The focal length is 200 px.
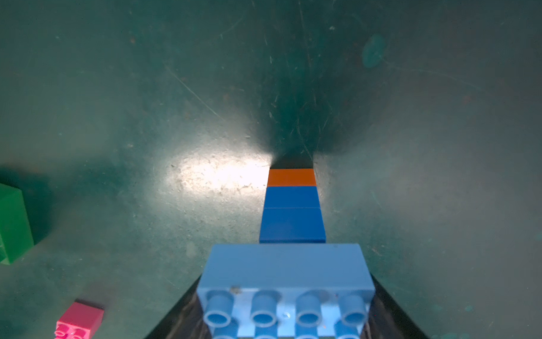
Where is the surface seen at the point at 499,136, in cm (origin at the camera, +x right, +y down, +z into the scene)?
(15.1, -2.0, 12.6)

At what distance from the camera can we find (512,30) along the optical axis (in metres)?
0.10

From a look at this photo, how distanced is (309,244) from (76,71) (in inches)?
6.53

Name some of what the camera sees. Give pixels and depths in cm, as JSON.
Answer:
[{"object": "light blue long brick", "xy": [284, 269], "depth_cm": 7.5}]

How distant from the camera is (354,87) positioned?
0.391ft

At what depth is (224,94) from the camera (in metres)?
0.13

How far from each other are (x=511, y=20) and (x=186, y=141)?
0.20m

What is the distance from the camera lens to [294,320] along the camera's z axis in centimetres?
7.4

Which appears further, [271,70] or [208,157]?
[208,157]

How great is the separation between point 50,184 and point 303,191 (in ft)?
0.66

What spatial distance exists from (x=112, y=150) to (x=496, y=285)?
1.173 feet

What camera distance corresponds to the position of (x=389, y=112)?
124 mm

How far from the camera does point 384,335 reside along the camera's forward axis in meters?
0.07

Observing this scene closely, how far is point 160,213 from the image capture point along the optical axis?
6.77 inches

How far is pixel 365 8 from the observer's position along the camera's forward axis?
0.10 meters

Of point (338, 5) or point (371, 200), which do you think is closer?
point (338, 5)

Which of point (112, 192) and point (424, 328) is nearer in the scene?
point (112, 192)

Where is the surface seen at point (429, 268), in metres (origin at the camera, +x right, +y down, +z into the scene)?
(0.149, 0.086, 0.182)
